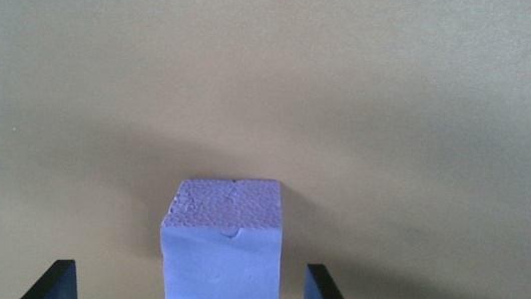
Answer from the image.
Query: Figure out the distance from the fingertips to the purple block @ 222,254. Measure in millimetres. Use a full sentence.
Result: The purple block @ 222,254 lies roughly 26 mm from the fingertips.
